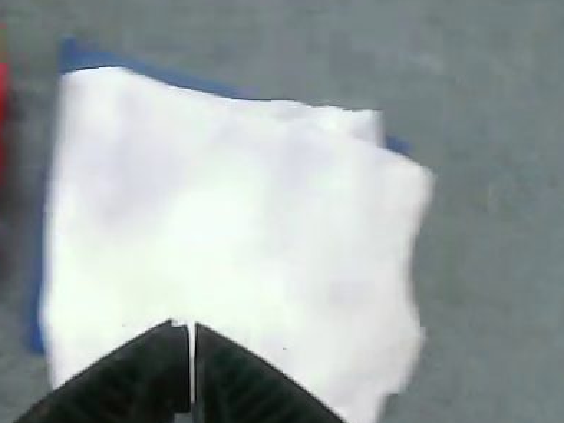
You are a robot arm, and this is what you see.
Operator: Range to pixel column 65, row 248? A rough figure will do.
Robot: ~25 centimeters
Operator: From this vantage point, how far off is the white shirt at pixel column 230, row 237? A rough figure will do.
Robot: ~28 centimeters
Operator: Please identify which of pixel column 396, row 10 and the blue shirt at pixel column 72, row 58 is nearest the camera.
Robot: The blue shirt at pixel column 72, row 58
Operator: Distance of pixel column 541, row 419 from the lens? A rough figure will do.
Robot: ~40 centimeters
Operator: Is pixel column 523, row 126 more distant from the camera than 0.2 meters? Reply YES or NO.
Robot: YES
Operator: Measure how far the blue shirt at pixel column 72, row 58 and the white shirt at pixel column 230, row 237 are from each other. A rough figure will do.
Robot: ~11 centimeters
